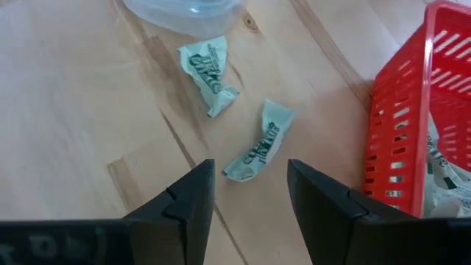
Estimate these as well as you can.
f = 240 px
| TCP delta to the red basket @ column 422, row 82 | right: 7.6cm, up: 3.8cm and forward: 1.4cm |
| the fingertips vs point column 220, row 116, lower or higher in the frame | lower |
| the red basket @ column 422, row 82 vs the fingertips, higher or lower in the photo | higher |
